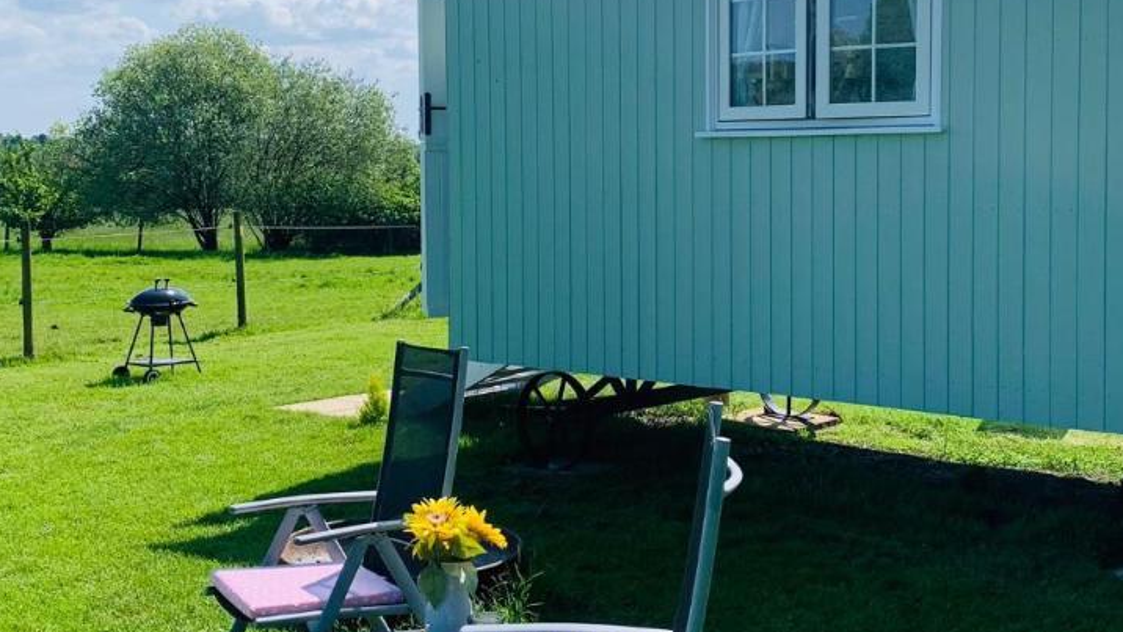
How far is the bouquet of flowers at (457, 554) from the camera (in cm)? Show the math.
Opposite edges: (445, 497), (473, 593)
Physical size ≈ 25.4 cm
Apparent size = √((473 - 445)² + (593 - 497)²) = 100 px
Focal length ≈ 1320 px
Depth = focal length × physical size / apparent size = 1320 × 25.4 / 100 = 335.3 cm
